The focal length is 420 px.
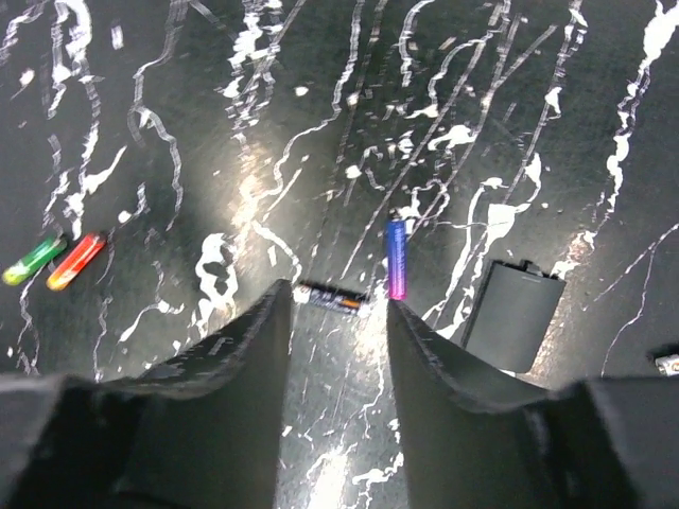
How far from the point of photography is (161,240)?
24.1cm

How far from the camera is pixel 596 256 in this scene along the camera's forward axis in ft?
0.698

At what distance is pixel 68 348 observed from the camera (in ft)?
0.880

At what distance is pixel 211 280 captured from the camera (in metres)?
0.243

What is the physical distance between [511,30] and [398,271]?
127 millimetres

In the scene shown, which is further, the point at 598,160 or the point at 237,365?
the point at 598,160

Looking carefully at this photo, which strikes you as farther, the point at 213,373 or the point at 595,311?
the point at 595,311

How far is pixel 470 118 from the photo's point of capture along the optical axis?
0.672 ft

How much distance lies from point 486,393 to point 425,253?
15.9 centimetres

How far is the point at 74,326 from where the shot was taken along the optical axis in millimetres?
263

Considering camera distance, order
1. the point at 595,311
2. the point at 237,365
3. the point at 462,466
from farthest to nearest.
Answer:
the point at 595,311 > the point at 237,365 > the point at 462,466

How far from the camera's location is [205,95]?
0.218 metres

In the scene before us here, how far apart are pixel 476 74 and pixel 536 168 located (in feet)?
0.179

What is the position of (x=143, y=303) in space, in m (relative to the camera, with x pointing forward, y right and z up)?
(0.253, -0.122, -0.027)

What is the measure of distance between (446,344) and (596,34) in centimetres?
17.8

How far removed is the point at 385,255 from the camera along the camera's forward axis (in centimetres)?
22.7

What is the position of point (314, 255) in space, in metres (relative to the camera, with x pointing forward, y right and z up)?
(0.232, -0.016, 0.002)

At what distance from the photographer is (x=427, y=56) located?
0.658ft

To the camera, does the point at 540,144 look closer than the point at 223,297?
Yes

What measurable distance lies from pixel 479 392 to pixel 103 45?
252 millimetres

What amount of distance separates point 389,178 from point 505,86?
7.0cm

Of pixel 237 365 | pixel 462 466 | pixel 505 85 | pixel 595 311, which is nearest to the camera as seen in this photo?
pixel 462 466

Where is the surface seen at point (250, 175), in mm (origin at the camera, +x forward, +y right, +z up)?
(225, -50, 45)
